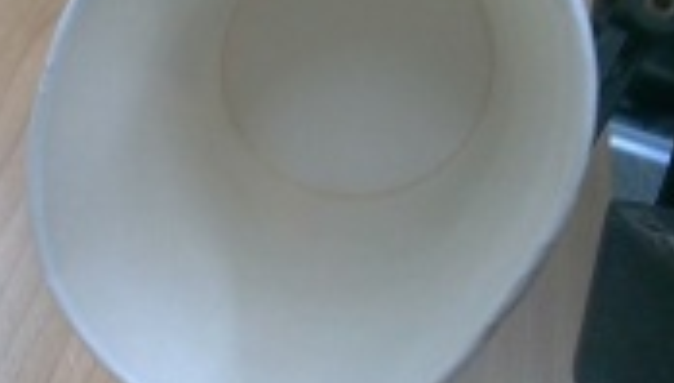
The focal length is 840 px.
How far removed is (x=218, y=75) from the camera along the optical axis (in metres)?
0.146

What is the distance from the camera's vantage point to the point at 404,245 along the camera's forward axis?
0.462ft

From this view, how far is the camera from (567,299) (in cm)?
31.8

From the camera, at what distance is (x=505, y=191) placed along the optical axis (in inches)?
5.10

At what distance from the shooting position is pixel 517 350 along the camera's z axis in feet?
0.973

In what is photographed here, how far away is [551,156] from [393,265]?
0.032m

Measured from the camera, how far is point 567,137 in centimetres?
11.3

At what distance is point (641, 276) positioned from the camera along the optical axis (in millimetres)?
94

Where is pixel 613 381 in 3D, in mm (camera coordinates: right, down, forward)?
(30, 21, 98)

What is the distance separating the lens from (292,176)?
0.498 feet

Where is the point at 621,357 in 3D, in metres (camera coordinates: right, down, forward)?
(0.030, 0.018, 0.097)

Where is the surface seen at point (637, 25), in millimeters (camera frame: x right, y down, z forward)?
(47, -27, 151)

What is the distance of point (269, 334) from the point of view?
0.129 meters
